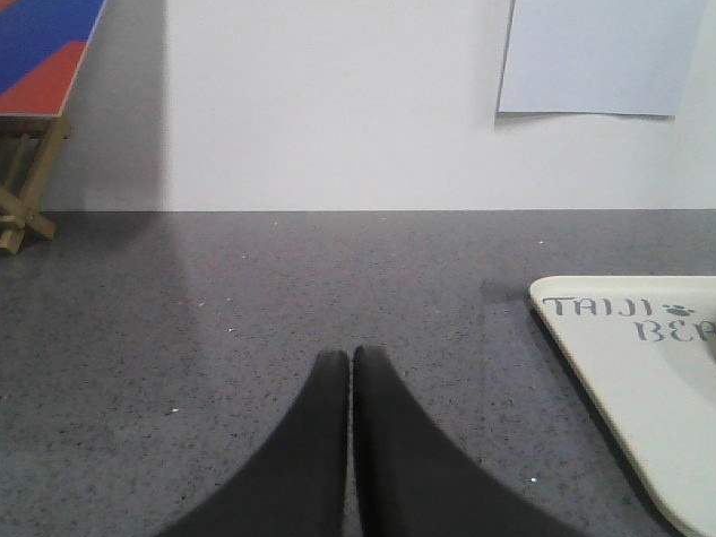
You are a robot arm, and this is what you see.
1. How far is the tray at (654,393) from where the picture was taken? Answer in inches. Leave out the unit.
13.1
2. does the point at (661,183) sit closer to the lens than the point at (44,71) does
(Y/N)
N
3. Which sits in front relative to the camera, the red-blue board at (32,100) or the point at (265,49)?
red-blue board at (32,100)
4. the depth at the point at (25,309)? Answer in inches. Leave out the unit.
16.6
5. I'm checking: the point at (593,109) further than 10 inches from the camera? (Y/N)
Y
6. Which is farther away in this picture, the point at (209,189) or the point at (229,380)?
point at (209,189)
